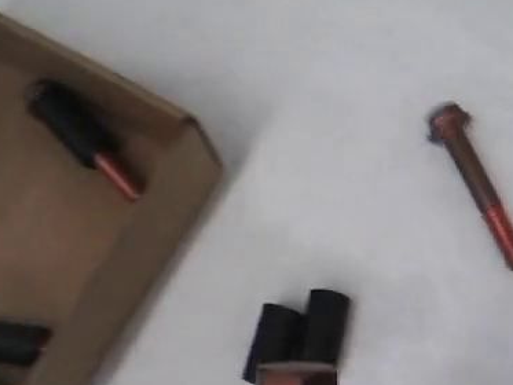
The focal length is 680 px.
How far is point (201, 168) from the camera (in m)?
0.300
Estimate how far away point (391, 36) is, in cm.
33.1
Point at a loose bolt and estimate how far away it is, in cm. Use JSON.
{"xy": [477, 187], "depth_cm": 30.1}
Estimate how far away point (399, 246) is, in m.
0.308
